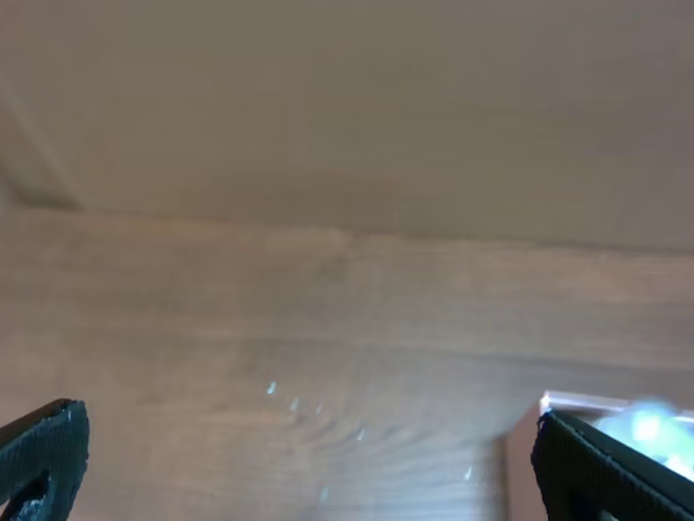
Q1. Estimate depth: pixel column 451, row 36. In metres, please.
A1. roughly 0.407 m

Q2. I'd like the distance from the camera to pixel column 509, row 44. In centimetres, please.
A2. roughly 40.9 cm

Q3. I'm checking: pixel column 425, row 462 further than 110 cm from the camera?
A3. no

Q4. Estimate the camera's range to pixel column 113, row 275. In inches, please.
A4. roughly 22.9 in

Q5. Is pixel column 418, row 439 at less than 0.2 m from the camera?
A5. no

